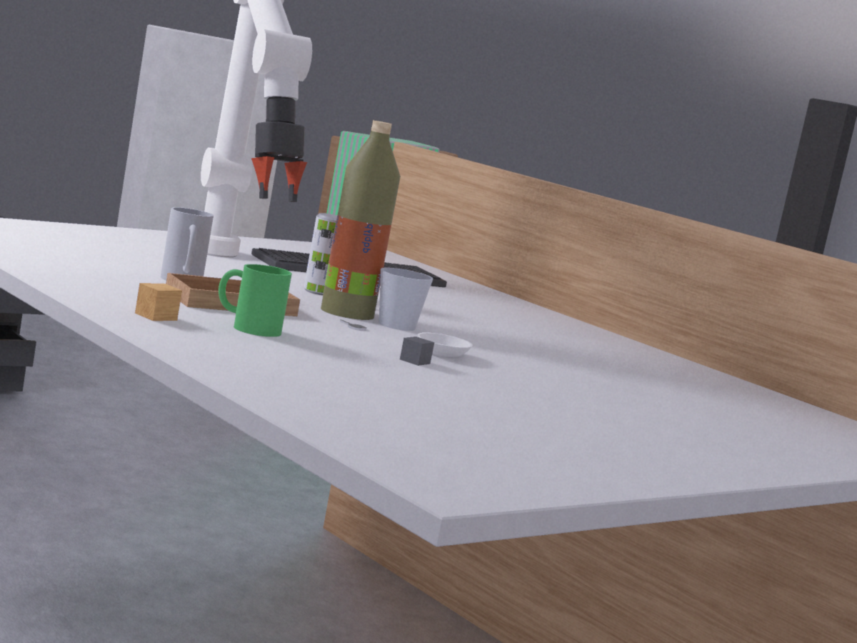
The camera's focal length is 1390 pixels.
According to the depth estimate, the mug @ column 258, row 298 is 1.94 m from the camera.
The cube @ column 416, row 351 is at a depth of 1.96 m.
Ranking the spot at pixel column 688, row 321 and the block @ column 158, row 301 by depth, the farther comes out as the spot at pixel column 688, row 321.
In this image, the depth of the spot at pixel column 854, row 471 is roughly 1.84 m.
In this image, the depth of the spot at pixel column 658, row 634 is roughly 2.46 m.
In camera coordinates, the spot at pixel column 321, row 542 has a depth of 3.11 m.
